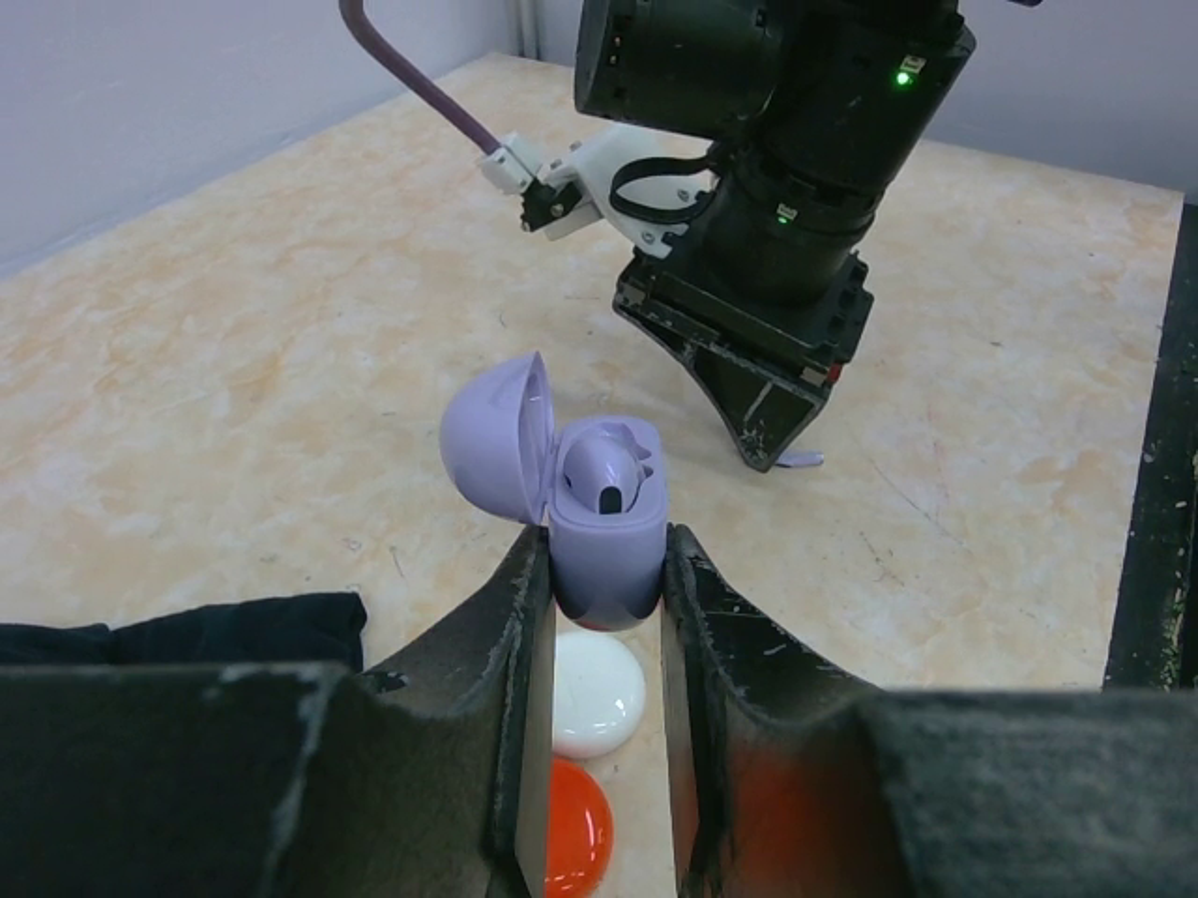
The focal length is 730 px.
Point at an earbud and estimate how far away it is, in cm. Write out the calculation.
Location: (601, 468)
Endpoints: (566, 458), (639, 488)
Size in the image = √((639 - 566)² + (488 - 458)²) = 79 px
Real size ≈ 1.3 cm
Depth = focal length × real size / size in the image = 730 × 1.3 / 79 = 12.0 cm
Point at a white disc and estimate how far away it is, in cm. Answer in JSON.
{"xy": [596, 672], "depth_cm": 27.6}
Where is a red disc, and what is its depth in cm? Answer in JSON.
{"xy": [581, 812], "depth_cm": 24.3}
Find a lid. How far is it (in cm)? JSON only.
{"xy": [496, 425], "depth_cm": 11.7}
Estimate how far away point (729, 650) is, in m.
0.085
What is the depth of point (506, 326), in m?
0.465
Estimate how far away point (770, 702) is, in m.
0.069
